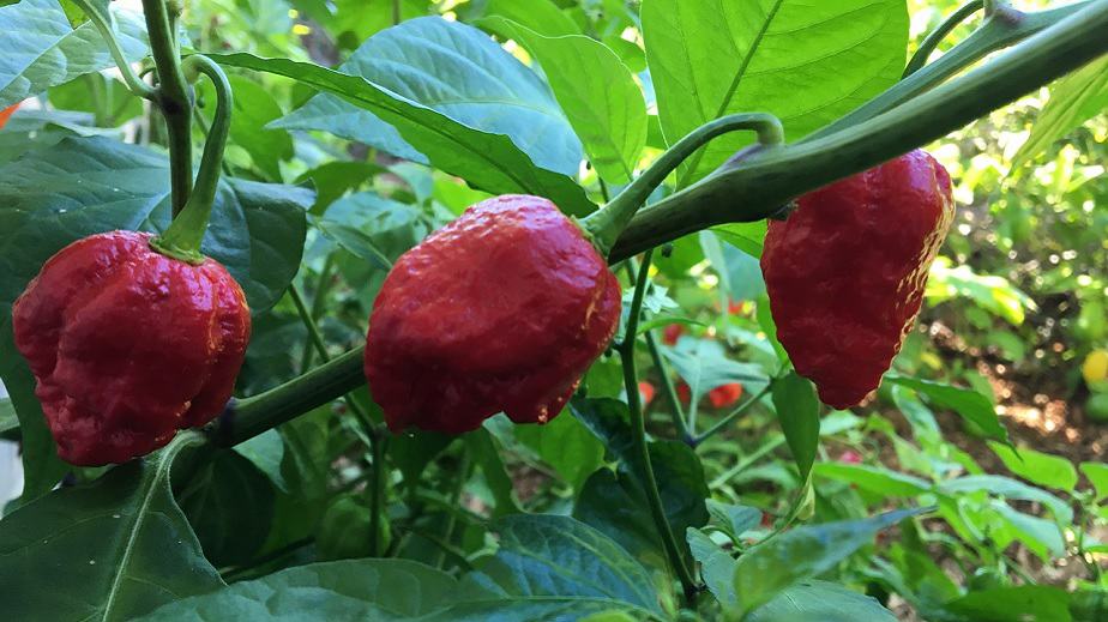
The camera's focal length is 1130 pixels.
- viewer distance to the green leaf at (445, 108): 0.273m
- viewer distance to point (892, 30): 0.221m
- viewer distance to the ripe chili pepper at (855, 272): 0.208m
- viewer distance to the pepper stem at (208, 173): 0.222m
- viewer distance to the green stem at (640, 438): 0.277m
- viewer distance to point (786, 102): 0.235m
